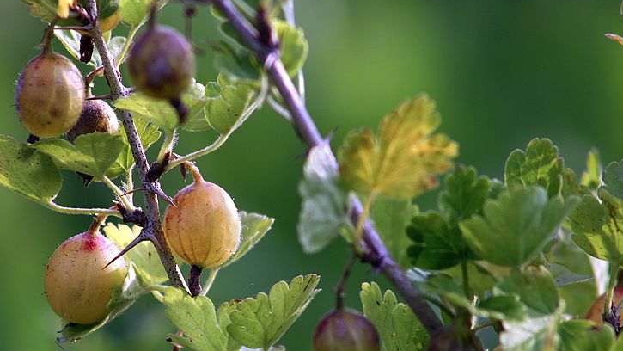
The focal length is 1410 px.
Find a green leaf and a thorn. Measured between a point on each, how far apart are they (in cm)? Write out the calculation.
Green leaf: at (400, 344), depth ≈ 28.6 cm
Thorn: at (130, 246), depth ≈ 28.6 cm
Offset across the image ≈ 5.8 cm
Depth offset = 28.6 - 28.6 = 0.0 cm
Distance = √(offset across the image² + depth offset²) = √(5.8² + 0.0²) = 5.8 cm
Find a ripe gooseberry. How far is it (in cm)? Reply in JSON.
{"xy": [202, 224], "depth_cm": 28.6}
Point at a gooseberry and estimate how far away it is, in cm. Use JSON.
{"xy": [83, 277], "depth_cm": 29.0}
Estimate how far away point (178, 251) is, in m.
0.287
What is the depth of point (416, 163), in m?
0.243
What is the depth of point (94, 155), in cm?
28.1
